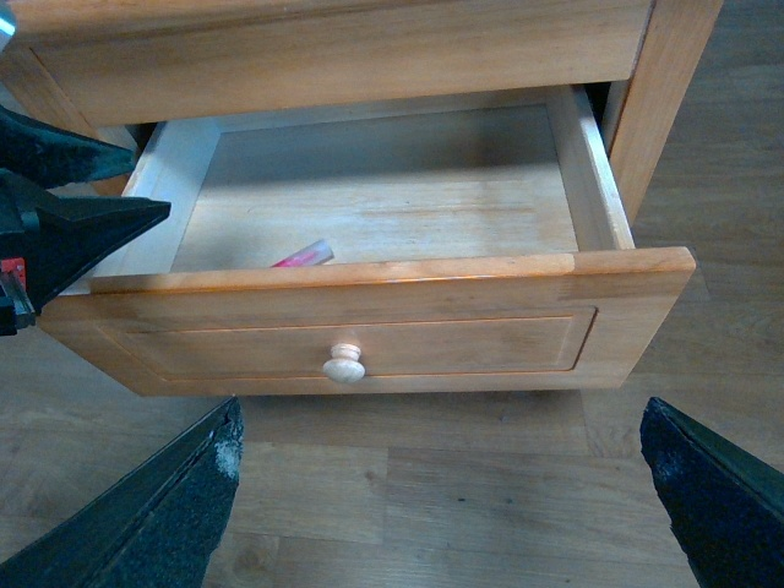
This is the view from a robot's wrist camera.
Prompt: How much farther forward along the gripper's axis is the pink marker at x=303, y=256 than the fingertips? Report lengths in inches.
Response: 11.0 in

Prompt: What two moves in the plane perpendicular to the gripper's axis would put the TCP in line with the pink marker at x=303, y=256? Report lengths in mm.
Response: left 81 mm / down 96 mm

